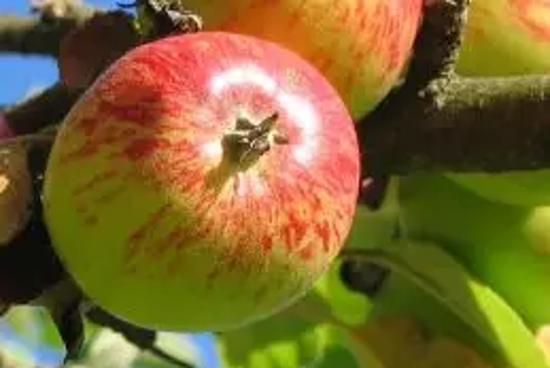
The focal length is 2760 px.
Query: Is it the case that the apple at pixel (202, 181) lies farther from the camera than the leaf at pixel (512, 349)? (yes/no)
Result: no
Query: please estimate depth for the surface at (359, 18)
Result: approx. 0.550 meters
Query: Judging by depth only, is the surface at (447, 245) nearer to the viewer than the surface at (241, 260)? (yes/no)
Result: no
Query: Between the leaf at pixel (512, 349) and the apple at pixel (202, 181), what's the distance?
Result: approx. 0.112 meters
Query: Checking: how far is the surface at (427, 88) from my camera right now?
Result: approx. 0.555 meters
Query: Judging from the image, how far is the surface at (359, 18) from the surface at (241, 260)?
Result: approx. 0.064 meters
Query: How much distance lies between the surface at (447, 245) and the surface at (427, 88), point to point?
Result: approx. 0.082 meters
